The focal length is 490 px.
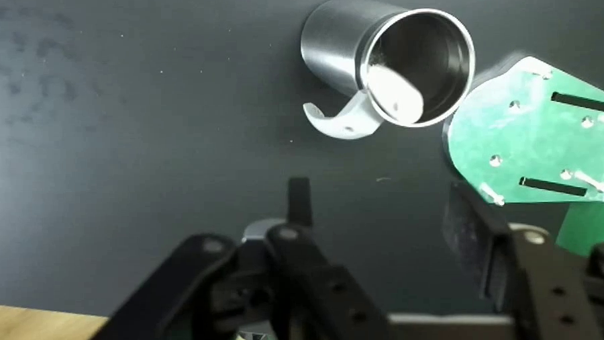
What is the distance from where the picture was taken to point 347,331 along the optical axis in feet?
0.276

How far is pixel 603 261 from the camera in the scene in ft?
0.393

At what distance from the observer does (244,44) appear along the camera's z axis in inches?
22.09

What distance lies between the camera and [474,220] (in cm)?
14.7

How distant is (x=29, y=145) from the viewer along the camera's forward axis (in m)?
0.573

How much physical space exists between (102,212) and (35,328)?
1.162 m

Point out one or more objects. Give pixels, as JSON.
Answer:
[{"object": "flask", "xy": [333, 43]}]

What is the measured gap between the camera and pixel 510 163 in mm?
629

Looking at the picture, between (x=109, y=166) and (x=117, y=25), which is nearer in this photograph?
(x=117, y=25)

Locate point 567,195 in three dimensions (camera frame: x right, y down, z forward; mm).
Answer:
(348, 34, 655)

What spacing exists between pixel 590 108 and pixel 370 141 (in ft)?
0.897

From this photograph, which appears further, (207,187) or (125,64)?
(207,187)

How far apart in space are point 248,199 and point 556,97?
1.313ft

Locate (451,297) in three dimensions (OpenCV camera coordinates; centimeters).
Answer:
(21.4, 18.2, 71.7)

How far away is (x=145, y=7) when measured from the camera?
535 millimetres

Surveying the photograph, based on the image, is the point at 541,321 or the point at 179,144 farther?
the point at 179,144

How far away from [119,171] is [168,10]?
0.661 feet

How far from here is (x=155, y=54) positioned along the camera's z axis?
55.3cm
